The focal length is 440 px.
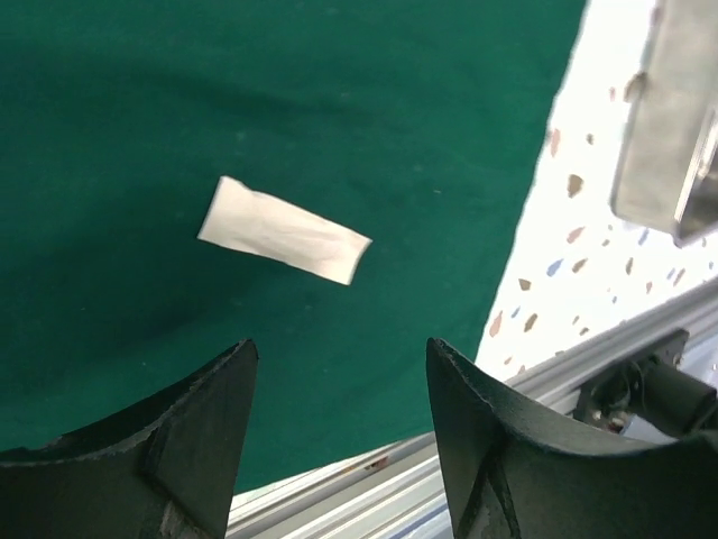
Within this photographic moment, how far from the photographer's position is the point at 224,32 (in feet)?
0.440

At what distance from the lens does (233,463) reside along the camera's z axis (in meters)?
0.120

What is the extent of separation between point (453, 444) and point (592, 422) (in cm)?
38.6

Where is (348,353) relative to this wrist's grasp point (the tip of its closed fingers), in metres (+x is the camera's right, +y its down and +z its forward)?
(-0.001, 0.015, 0.068)

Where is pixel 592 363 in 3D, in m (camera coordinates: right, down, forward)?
(0.208, 0.082, 0.398)

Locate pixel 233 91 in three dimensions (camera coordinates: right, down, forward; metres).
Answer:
(-0.043, -0.059, 0.142)

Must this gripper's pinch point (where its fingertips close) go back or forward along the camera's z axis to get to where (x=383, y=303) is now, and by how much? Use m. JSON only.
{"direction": "forward", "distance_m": 0.068}

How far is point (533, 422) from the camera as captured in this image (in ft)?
0.259

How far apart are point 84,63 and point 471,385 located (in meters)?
0.133

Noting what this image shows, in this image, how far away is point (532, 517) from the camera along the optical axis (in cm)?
6.2

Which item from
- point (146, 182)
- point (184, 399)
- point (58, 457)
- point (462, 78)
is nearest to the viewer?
point (58, 457)

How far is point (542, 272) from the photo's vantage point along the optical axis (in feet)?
0.962

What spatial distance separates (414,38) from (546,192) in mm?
136

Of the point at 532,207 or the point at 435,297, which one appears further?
the point at 532,207

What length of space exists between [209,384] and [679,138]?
0.957ft

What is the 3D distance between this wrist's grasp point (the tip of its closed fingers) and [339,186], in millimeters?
66

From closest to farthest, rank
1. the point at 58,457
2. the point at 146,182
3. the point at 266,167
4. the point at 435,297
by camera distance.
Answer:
1. the point at 58,457
2. the point at 146,182
3. the point at 266,167
4. the point at 435,297

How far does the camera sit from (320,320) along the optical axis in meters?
0.199

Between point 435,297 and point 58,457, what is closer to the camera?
point 58,457

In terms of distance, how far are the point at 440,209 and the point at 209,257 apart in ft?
0.364

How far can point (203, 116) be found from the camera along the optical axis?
140mm

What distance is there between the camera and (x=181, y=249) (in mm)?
152

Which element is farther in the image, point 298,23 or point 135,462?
point 298,23

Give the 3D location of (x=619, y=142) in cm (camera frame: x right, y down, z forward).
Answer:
(16.8, -8.7, 28.7)

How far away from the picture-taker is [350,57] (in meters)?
0.160

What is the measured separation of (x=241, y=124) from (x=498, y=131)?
129mm

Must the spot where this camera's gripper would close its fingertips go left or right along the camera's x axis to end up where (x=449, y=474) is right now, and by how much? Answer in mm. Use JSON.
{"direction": "right", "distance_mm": 30}
